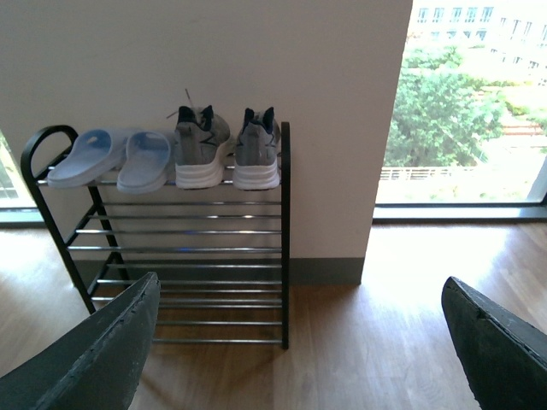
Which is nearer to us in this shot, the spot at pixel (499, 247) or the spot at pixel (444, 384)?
spot at pixel (444, 384)

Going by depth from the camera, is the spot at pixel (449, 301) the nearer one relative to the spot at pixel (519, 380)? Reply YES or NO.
NO

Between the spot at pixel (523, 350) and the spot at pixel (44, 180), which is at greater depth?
spot at pixel (44, 180)

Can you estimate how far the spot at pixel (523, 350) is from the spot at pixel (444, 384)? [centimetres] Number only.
90.3

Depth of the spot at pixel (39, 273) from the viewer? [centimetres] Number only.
116.7

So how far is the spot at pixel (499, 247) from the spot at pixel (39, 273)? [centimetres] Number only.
163.6

